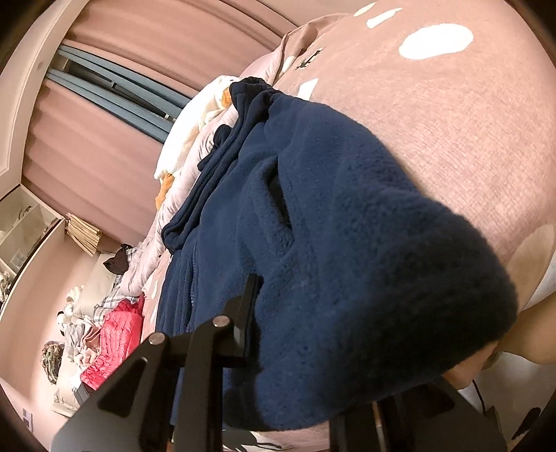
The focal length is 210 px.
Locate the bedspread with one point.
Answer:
[451, 121]

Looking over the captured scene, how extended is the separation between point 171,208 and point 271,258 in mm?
671

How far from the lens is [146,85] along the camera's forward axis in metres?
0.957

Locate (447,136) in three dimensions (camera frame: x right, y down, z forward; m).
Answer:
(0.070, -0.038, 0.062)

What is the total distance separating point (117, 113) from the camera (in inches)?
39.22

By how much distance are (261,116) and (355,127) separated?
0.204m

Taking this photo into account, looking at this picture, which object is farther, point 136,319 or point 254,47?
point 254,47

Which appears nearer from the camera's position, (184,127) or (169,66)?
(184,127)

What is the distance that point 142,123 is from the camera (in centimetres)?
109.8

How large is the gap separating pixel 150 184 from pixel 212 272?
1533 millimetres

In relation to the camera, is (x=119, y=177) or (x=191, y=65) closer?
(x=191, y=65)

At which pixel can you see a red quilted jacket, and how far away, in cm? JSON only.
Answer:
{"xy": [117, 341], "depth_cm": 47.6}

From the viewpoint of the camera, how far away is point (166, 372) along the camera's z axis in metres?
0.058

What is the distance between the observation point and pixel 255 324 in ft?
0.285

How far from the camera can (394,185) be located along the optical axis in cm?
7.4

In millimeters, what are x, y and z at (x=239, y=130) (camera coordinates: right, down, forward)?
(-60, -146, 297)

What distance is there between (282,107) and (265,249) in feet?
0.623

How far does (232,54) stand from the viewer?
1.006m

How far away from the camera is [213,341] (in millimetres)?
72
